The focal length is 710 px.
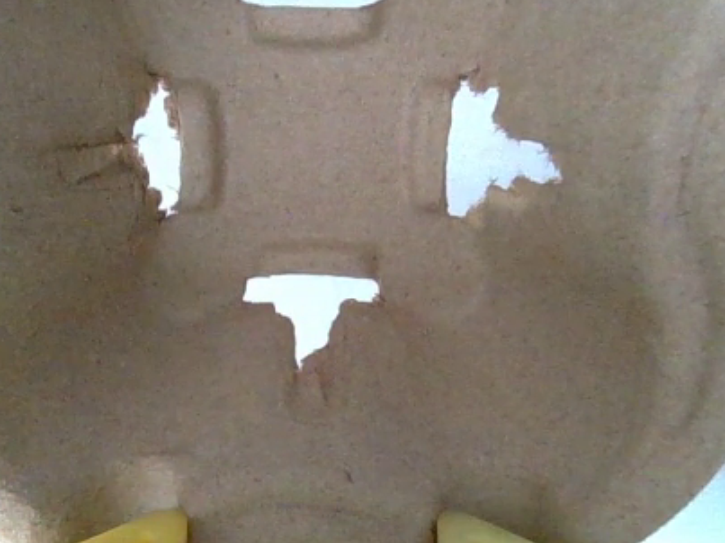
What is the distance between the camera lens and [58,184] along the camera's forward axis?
0.086 meters

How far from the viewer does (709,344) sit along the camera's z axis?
0.266 ft

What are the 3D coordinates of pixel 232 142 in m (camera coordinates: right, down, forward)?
(-0.021, -0.020, 0.111)

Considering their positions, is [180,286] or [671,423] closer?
[671,423]

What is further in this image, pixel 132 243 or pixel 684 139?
pixel 132 243

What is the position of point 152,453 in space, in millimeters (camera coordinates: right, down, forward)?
(-27, 23, 87)

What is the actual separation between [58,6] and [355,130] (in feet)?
0.156

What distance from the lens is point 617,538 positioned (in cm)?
8.6

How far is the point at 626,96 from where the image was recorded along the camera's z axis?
0.083 metres

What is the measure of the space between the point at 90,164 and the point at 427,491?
0.060 meters

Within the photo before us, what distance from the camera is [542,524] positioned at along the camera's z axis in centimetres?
8.7

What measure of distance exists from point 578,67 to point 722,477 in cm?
18.7

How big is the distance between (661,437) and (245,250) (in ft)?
0.217

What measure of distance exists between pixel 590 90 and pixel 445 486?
51 millimetres

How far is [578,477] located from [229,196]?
0.066 meters

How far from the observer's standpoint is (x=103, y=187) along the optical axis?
9.5 centimetres

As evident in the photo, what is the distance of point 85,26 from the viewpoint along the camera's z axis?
9.0 cm

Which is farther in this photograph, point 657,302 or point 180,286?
point 180,286

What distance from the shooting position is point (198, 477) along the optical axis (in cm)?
8.5

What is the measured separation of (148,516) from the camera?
3.38 inches

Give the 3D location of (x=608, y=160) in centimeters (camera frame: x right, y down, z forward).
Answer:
(2.9, -1.3, 8.5)
